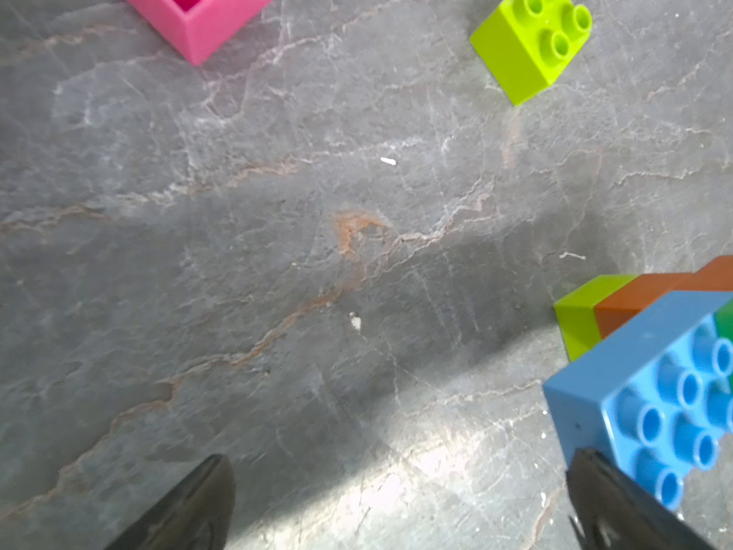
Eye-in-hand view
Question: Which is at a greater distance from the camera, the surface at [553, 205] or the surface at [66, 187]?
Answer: It's the surface at [553, 205].

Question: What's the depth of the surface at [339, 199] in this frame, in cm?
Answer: Somewhere near 12.1 cm.

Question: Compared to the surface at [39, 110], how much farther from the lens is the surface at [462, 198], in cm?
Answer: By about 3.9 cm.

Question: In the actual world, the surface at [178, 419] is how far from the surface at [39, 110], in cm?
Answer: approx 8.1 cm

